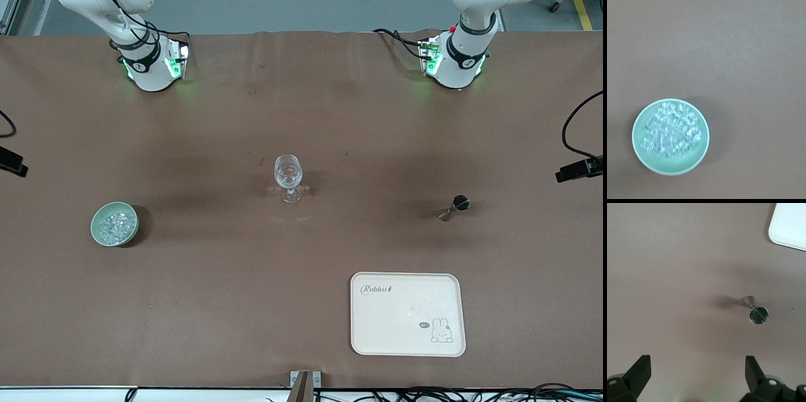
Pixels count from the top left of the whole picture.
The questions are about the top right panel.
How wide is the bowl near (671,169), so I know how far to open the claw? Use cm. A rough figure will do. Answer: Around 14 cm.
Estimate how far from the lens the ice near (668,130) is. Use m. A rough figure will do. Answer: Around 0.54 m.
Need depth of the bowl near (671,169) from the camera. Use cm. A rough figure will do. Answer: Around 54 cm.
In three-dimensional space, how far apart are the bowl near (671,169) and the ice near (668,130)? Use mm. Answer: Around 70 mm.
